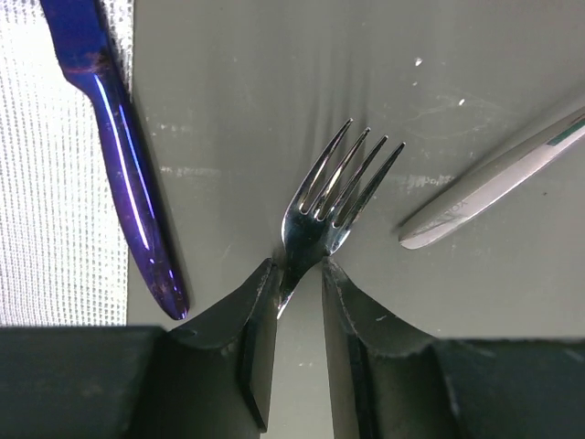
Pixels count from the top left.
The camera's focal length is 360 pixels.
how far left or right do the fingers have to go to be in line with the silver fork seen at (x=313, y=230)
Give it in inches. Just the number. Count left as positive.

-0.2

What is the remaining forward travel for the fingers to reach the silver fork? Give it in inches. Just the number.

0.2

